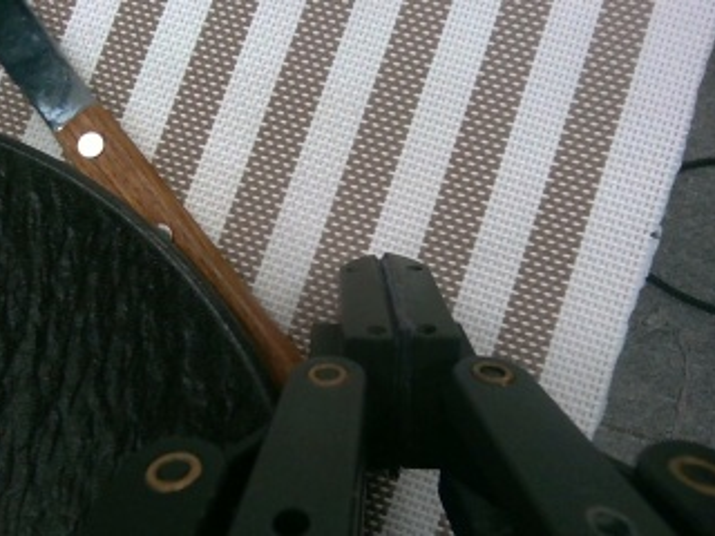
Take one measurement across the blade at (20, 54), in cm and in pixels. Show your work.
Real size ≈ 1.3 cm
Opposite edges: (5, 66), (48, 34)
Apparent size = √((48 - 5)² + (66 - 34)²) = 54 px
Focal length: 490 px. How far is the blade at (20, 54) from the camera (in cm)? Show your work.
Distance from the camera = focal length · real size / apparent size = 490 · 1.3 / 54 = 11.8 cm
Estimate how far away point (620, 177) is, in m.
0.11
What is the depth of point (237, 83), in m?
0.12
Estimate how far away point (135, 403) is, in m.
0.10
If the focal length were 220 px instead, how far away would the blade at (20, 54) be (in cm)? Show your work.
Distance from the camera = focal length · real size / apparent size = 220 · 1.3 / 54 = 5.3 cm
